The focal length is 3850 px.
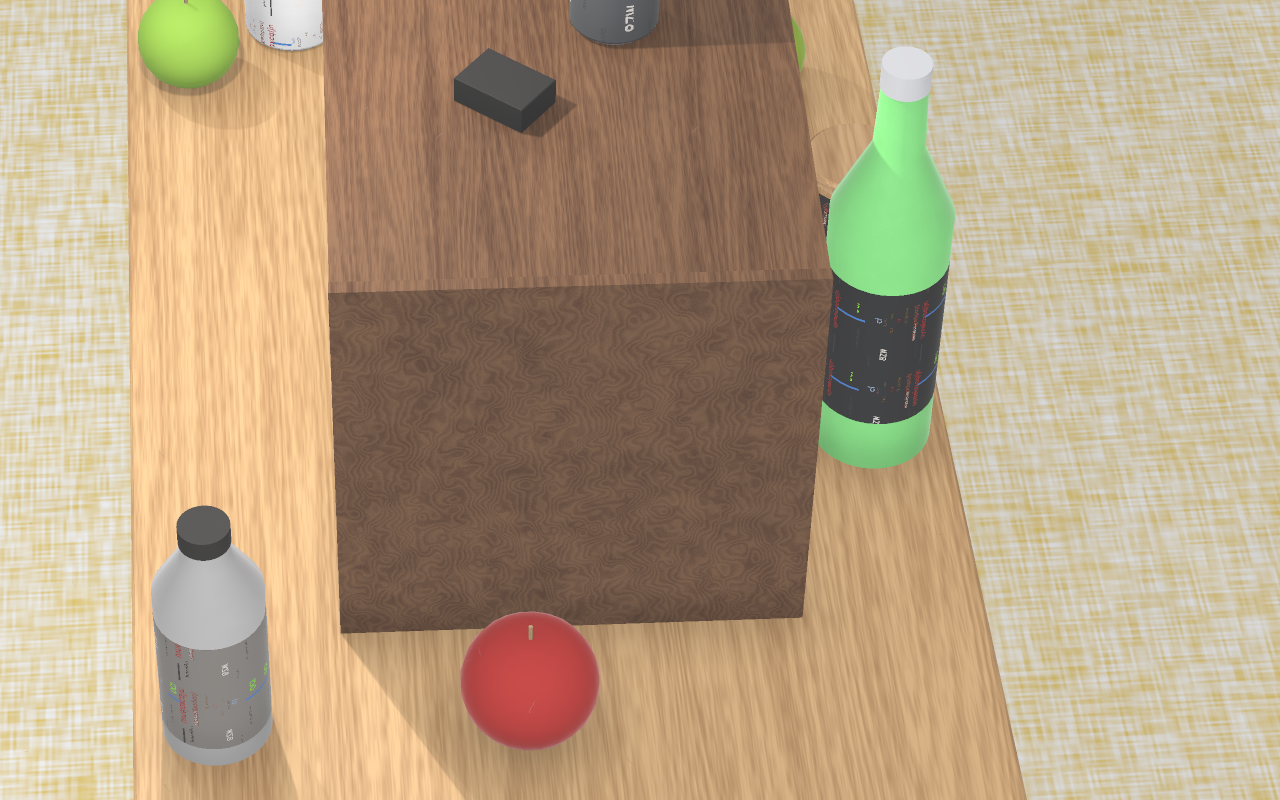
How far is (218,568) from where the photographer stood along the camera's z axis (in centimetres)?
214.9

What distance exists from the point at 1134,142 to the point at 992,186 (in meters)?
0.157

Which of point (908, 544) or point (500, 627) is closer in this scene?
point (500, 627)

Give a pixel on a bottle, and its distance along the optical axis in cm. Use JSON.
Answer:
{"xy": [211, 644], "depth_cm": 216.5}

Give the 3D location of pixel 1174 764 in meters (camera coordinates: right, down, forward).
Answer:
(0.438, 0.298, 3.153)

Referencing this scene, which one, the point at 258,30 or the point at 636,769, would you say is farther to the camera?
the point at 258,30

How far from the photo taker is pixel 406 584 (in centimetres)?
228.8

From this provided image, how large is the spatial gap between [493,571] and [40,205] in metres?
1.413

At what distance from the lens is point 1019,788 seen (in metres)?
2.247

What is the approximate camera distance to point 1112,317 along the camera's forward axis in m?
3.525

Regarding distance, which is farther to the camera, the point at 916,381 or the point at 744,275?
the point at 916,381

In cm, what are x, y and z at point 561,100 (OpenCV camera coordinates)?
(-4.6, -17.4, 223.6)

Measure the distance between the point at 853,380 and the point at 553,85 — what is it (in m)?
0.292

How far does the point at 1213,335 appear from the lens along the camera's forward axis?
3512 mm

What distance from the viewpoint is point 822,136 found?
2.433 metres

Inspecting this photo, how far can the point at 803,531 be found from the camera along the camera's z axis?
2.281 meters

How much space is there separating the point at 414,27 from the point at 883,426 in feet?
1.280

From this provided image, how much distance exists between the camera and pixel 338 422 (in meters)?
2.187
